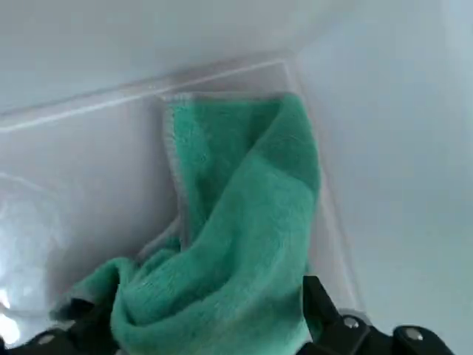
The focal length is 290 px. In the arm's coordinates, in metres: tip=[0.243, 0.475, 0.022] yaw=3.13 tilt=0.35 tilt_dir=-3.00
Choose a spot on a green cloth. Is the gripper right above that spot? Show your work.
Green cloth: at (217, 290)
Where the gripper would land: (221, 278)
Offset right in the picture: about -0.012 m
Offset up in the picture: about 0.011 m, after correcting for the viewing angle (in raw pixels, the point is below the landing spot)
Picture right, in the arm's axes = (cos(yaw), sin(yaw)) = (cos(3.13), sin(3.13)) = (-1.000, 0.012)
Picture up, in the arm's axes = (-sin(yaw), cos(yaw)) = (-0.012, -1.000)
Move = offset right * picture right + offset up * picture up = -0.012 * (-1.000, 0.012) + 0.011 * (-0.012, -1.000) = (0.012, -0.011) m
Goal = tip + move = (0.243, 0.475) + (0.012, -0.011) = (0.255, 0.464) m
Length of the move = sqrt(0.012^2 + (-0.011)^2) = 0.016 m
Lined up (within 0.02 m)? 0.016 < 0.02, so yes
